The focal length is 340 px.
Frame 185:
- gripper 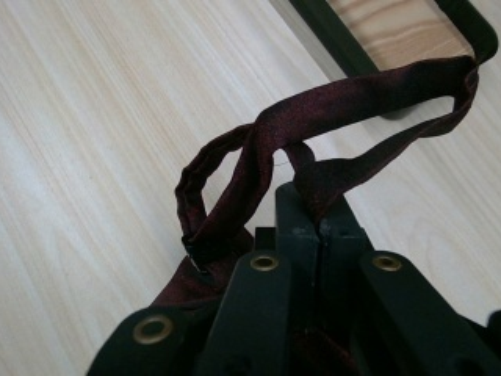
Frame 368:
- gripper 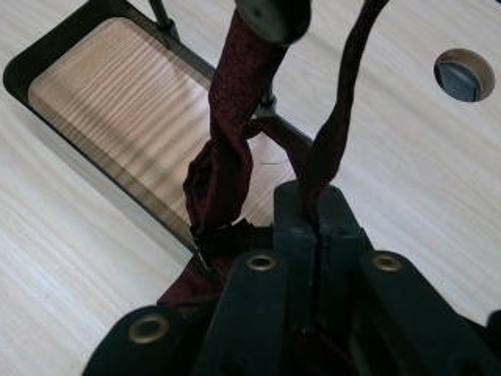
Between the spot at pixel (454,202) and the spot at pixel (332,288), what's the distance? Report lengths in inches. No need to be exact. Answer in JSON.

{"result_in": 8}

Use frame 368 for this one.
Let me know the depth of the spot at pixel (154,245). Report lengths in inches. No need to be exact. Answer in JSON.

{"result_in": 9}

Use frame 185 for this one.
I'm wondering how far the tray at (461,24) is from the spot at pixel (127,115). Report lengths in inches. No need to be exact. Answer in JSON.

{"result_in": 10}

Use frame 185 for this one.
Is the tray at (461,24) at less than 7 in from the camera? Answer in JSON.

{"result": false}

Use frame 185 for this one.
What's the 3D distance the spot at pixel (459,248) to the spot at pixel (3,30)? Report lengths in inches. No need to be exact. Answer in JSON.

{"result_in": 13}

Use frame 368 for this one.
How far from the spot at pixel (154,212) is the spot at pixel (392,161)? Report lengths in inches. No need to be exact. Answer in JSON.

{"result_in": 7}

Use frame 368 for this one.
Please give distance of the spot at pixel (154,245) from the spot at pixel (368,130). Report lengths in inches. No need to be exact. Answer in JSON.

{"result_in": 7}

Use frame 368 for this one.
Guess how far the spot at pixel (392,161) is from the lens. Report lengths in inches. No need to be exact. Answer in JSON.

{"result_in": 9}

